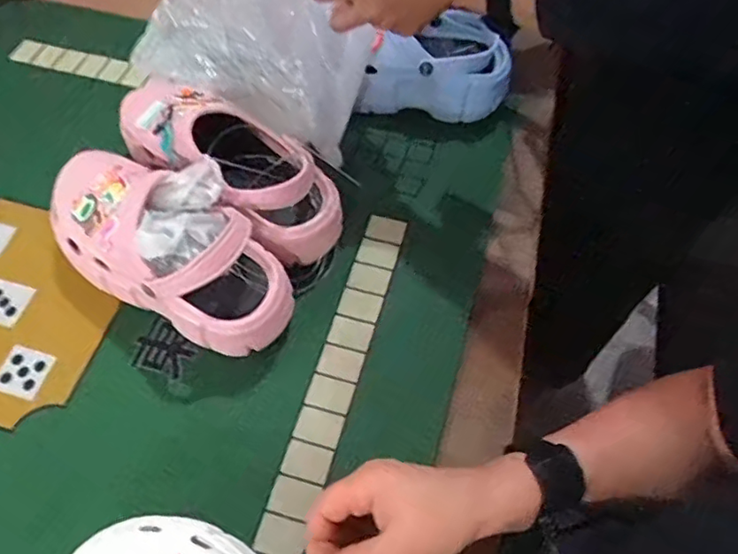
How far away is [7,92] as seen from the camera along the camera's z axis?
75.7 centimetres

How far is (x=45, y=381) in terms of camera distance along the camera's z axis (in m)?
0.550

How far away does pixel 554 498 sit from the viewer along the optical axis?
0.414 m

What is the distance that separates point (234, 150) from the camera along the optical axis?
64.3cm

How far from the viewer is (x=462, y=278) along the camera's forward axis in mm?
608

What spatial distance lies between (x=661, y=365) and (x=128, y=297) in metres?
1.043

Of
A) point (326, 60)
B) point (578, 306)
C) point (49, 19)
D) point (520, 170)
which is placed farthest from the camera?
point (578, 306)

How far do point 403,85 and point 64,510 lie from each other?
1.766ft

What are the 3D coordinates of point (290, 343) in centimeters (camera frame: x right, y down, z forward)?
(-7.1, 6.0, 54.8)

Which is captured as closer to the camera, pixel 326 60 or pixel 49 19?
pixel 326 60

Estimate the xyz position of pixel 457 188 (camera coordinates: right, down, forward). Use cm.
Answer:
(9.6, -9.5, 65.3)

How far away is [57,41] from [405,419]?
0.654 m

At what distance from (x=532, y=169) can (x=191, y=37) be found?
15.60 inches

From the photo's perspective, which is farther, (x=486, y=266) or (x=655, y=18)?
(x=486, y=266)

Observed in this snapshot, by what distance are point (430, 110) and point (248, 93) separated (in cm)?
21.3

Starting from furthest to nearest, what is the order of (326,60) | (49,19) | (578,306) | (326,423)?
(578,306), (49,19), (326,60), (326,423)

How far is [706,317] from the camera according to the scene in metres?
1.135

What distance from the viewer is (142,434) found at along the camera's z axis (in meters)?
0.532

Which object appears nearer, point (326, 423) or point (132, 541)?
point (132, 541)

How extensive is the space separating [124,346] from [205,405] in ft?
0.323

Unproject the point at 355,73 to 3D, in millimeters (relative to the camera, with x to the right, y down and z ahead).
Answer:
(-14, -210, 629)

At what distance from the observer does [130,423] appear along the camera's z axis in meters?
0.535

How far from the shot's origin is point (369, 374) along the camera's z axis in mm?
558
